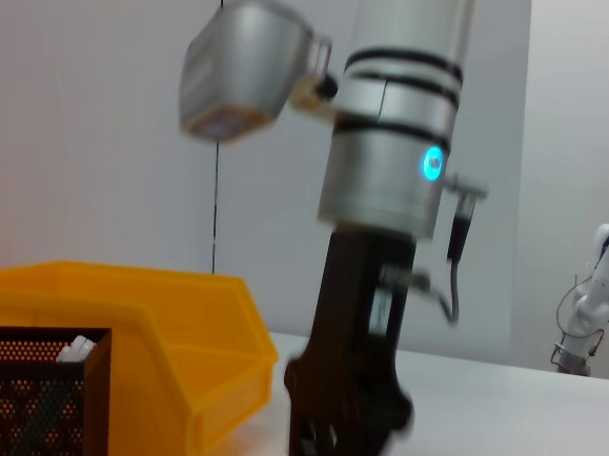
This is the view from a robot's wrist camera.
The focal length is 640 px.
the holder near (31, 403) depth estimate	30.3 cm
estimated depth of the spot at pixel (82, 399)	30.6 cm
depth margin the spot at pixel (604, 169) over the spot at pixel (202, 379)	171.7 cm
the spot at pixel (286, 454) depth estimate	46.9 cm
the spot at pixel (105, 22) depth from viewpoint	66.3 cm
